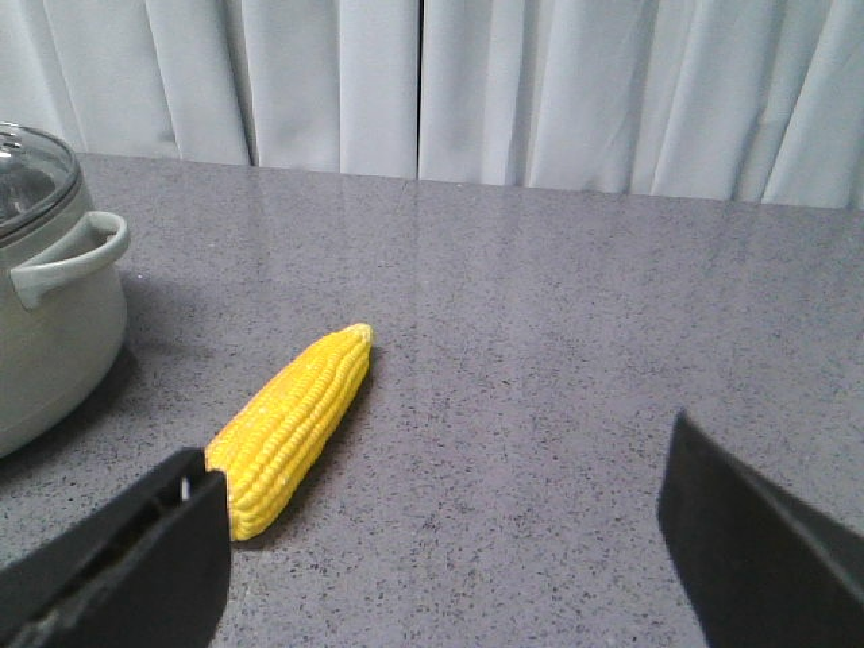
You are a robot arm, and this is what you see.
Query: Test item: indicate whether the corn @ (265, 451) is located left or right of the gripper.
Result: Left.
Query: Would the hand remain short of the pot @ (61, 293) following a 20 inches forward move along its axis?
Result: No.
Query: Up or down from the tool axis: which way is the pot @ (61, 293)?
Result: Down.
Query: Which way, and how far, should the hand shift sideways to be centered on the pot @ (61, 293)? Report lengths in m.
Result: 0.207 meters left.
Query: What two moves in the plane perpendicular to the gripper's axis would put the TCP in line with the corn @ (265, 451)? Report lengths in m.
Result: 0.089 meters left, 0.120 meters down.
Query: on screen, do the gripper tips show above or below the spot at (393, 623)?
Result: Above.
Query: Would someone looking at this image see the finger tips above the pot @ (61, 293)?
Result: No.
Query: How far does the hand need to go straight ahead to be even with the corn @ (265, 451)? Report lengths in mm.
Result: 200 millimeters.
